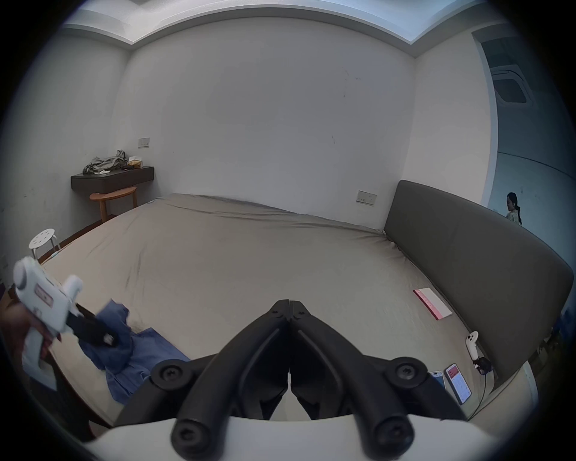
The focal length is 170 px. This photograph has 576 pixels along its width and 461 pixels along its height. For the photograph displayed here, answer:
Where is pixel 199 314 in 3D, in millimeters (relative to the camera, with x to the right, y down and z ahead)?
(-244, 232, 395)

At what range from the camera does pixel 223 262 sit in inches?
25.18

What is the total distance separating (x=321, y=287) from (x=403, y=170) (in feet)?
4.323

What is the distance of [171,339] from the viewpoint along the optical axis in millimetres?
300

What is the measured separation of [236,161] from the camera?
4.167 ft

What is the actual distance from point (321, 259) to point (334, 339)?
75.5cm

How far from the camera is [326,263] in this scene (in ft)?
2.556

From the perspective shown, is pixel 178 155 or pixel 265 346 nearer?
pixel 265 346

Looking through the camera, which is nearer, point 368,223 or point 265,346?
point 265,346

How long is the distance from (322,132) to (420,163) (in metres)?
0.822

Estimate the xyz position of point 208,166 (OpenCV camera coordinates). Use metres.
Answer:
(-0.666, -0.545, 1.286)

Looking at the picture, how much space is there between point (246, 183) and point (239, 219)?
0.414m

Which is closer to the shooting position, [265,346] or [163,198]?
[265,346]

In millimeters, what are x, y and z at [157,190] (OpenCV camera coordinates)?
(-1309, -406, 1372)

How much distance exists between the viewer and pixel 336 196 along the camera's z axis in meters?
1.358

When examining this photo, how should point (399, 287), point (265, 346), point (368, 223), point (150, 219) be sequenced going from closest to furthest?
1. point (265, 346)
2. point (399, 287)
3. point (150, 219)
4. point (368, 223)

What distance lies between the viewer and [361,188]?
1319 millimetres

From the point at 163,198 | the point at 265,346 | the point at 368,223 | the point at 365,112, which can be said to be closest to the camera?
the point at 265,346

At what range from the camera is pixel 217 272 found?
1.892ft

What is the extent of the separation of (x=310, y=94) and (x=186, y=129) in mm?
1075

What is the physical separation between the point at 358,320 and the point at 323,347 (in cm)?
52.3

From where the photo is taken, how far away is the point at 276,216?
1.229m

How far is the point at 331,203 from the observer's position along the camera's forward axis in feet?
4.532
